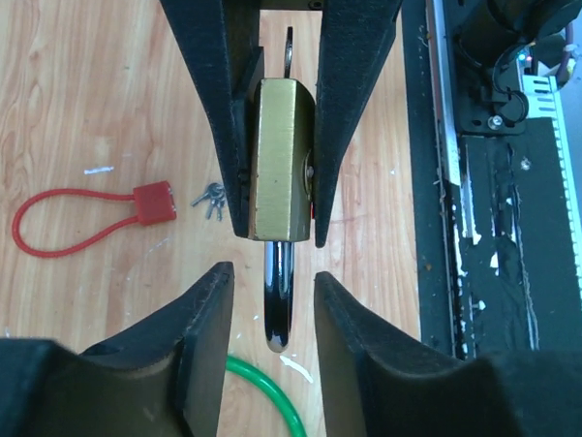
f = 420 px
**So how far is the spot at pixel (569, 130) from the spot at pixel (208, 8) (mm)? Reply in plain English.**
The distance of the spot at pixel (569, 130) from the spot at pixel (208, 8) is about 469 mm.

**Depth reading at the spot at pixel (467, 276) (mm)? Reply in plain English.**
In camera coordinates, the spot at pixel (467, 276) has a depth of 393 mm.

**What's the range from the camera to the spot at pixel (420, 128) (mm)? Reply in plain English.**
The range from the camera to the spot at pixel (420, 128) is 444 mm.

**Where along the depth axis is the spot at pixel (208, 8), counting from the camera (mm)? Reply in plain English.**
Relative to the camera, the spot at pixel (208, 8) sits at a depth of 90 mm.

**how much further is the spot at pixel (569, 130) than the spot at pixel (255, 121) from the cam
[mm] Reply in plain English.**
Taking the spot at pixel (255, 121) as the reference, the spot at pixel (569, 130) is farther away by 340 mm.

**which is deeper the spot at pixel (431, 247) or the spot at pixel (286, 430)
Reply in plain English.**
When the spot at pixel (431, 247) and the spot at pixel (286, 430) are compared by camera distance, the farther is the spot at pixel (431, 247).

